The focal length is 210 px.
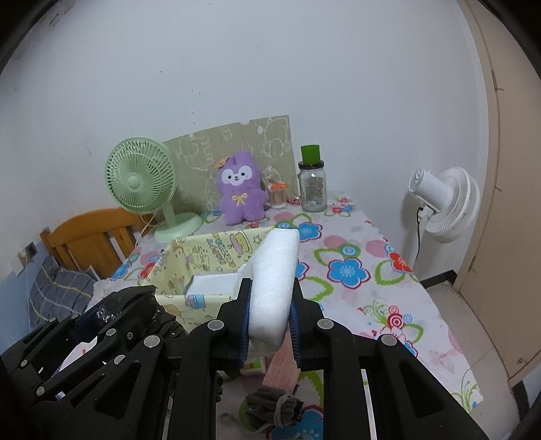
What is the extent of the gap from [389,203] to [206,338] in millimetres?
851

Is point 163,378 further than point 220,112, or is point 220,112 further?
point 220,112

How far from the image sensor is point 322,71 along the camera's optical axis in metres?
0.505

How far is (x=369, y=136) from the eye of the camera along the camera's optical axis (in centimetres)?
60.8

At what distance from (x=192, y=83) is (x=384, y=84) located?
0.650 meters

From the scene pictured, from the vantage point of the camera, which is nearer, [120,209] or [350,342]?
[350,342]

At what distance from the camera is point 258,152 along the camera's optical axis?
640mm

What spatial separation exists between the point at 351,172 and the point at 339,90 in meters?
0.292

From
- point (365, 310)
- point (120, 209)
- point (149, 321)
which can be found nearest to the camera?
point (149, 321)

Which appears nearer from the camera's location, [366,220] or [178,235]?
[366,220]

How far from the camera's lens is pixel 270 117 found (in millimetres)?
585

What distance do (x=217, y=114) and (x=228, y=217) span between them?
332 millimetres

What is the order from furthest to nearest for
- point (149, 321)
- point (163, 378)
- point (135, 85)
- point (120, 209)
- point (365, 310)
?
point (120, 209)
point (135, 85)
point (365, 310)
point (149, 321)
point (163, 378)

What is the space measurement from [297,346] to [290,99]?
66.9 cm

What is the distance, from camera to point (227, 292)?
1.176 ft

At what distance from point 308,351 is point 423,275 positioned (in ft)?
4.241

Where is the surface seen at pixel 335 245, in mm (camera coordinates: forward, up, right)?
(435, -30, 144)

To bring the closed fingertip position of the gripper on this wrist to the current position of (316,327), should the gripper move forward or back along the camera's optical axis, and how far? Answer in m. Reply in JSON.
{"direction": "back", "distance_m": 0.056}

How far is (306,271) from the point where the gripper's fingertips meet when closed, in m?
0.263

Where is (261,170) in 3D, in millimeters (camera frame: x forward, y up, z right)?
(670, 202, -25)

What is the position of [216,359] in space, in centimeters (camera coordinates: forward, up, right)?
(6.2, -4.5, -1.9)

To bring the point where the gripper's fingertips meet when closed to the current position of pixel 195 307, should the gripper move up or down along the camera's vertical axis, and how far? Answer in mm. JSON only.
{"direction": "down", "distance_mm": 56}

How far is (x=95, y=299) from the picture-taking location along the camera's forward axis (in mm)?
530

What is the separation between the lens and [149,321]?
12.1cm

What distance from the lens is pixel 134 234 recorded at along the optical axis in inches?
29.84

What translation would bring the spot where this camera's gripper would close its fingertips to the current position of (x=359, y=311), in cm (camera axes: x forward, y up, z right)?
(15.0, -8.5, 13.6)

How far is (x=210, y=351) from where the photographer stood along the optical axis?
6.2 cm
